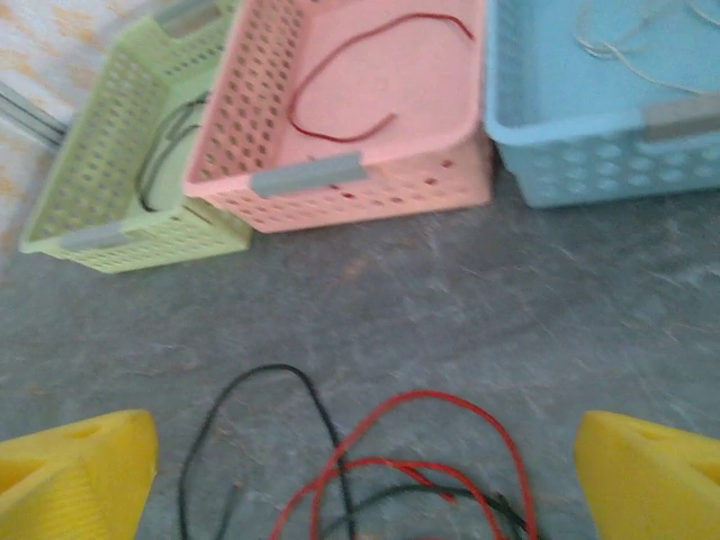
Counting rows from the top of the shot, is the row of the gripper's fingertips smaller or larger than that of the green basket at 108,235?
larger
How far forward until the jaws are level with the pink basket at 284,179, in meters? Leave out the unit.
0.194
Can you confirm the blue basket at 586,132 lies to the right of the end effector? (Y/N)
Y
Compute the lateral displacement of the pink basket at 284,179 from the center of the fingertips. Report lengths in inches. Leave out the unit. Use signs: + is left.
+1.9
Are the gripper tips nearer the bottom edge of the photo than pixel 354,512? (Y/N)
N
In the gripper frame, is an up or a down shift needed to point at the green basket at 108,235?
down
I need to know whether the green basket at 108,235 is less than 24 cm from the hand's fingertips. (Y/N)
N
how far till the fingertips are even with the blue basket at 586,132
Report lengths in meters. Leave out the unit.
0.125
